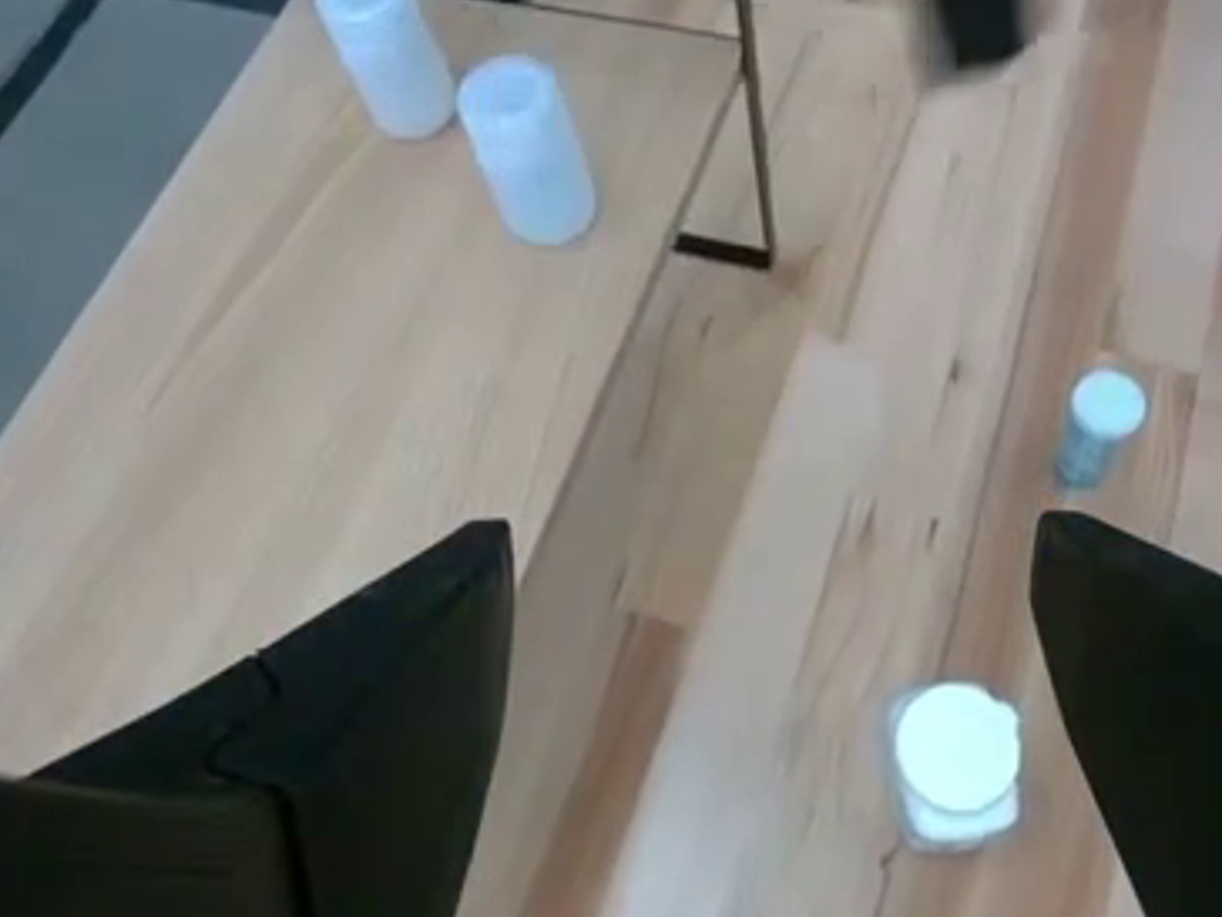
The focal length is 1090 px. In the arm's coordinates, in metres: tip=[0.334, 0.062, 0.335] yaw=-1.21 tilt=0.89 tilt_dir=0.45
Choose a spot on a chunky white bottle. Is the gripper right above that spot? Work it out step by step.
Chunky white bottle: at (955, 764)
Spot straight below the gripper: (806, 902)
Error right in the image ≈ 0.049 m
Error up in the image ≈ 0.032 m
Image right, in the arm's axes = (cos(yaw), sin(yaw)) = (cos(-1.21), sin(-1.21)) = (0.353, -0.936)
Image up, in the arm's axes = (-sin(yaw), cos(yaw)) = (0.936, 0.353)
Move = error right * image right + error up * image up = 0.049 * (0.353, -0.936) + 0.032 * (0.936, 0.353) = (0.047, -0.035) m
New position = tip + move = (0.334, 0.062) + (0.047, -0.035) = (0.381, 0.027) m
Length of the move = sqrt(0.047^2 + (-0.035)^2) = 0.059 m
Lined up (within 0.02 m)? 0.059 >= 0.02, so no
